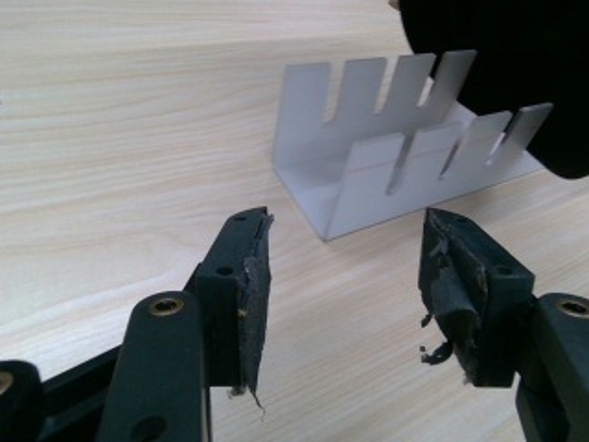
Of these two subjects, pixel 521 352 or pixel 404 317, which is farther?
pixel 404 317

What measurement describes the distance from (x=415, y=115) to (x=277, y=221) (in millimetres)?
131

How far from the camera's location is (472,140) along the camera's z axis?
211 mm

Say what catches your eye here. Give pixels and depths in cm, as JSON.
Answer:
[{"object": "cap", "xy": [558, 65], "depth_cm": 21.4}]

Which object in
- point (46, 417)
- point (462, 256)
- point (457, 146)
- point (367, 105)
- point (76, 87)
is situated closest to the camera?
point (46, 417)

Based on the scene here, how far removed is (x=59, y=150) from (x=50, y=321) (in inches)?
4.36

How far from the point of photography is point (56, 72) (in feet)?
0.93

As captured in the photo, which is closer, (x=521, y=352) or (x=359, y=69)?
(x=521, y=352)

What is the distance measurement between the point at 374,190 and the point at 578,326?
143 millimetres

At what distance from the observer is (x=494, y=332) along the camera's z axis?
7.5 cm

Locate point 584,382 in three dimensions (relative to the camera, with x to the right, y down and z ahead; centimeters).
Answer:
(3.9, 2.1, 5.1)

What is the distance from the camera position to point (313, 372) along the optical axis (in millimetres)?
170

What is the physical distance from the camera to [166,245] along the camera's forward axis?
0.20m

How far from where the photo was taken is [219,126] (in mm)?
273

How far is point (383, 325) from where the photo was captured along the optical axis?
190mm

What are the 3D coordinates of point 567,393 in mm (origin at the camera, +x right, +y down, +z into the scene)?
(39, 24, 54)

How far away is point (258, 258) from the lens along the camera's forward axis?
0.294 feet

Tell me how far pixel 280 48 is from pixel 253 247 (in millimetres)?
320
